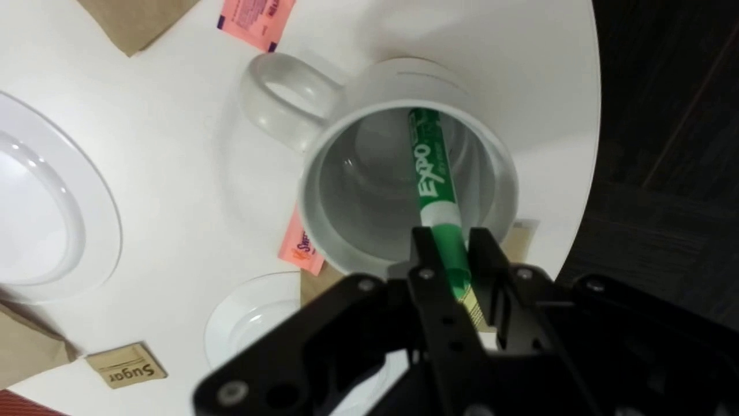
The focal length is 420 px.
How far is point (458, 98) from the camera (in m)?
0.167
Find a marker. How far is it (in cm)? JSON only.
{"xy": [437, 185], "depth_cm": 18.7}
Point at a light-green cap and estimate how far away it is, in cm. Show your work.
Location: (451, 246)
Endpoints: (444, 223), (465, 291)
Size in pixels = sqrt((465 - 444)^2 + (291 - 223)^2) = 71 px
Physical size ≈ 2.8 cm
Distance from the camera = focal length * physical size / size in pixels = 420 * 2.8 / 71 = 16.6 cm
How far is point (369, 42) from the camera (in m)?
0.246
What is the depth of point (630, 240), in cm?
116.9
